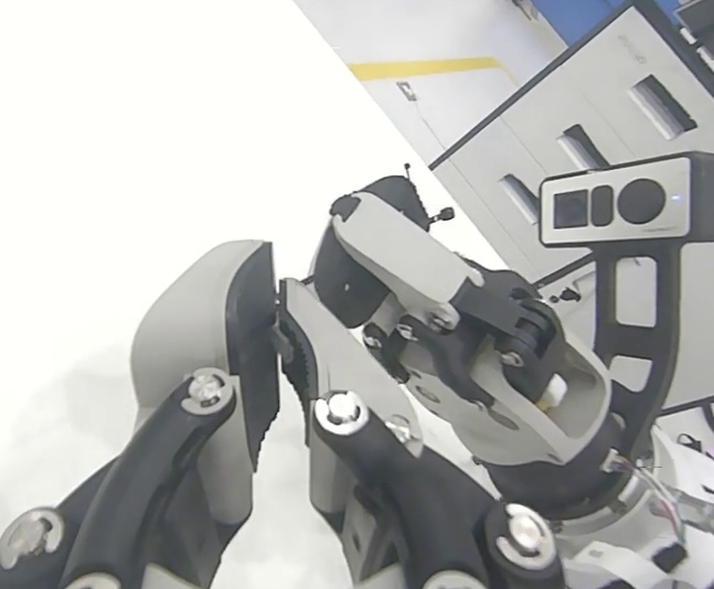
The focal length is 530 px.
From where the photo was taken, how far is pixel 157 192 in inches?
11.49

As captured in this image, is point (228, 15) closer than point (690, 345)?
Yes

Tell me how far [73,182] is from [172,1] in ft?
0.742

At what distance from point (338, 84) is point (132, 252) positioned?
0.345 m

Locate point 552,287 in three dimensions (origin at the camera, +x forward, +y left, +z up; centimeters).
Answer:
(115.4, -40.2, 1.7)

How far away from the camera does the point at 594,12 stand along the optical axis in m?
3.741

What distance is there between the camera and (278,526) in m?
0.250

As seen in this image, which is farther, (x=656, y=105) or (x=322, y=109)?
(x=656, y=105)

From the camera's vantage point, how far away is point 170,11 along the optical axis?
380 millimetres

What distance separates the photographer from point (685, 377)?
1.040 m

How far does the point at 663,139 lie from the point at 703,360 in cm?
39.4

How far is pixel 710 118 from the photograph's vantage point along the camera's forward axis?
89.3cm

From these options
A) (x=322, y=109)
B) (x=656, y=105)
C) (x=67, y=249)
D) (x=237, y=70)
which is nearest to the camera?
(x=67, y=249)

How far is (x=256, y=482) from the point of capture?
0.251 m

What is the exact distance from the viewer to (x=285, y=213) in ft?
1.209

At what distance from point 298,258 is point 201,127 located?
11.8 centimetres

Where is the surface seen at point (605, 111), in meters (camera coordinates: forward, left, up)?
(0.984, -0.439, 0.330)

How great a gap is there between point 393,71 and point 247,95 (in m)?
1.903

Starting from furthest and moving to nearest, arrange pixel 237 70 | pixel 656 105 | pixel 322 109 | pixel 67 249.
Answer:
pixel 656 105 > pixel 322 109 > pixel 237 70 > pixel 67 249

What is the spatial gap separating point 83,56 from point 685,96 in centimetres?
94.5

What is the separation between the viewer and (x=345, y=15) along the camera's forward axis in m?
2.129

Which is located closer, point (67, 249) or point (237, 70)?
point (67, 249)

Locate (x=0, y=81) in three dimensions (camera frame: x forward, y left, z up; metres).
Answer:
(0.246, 0.196, 0.119)
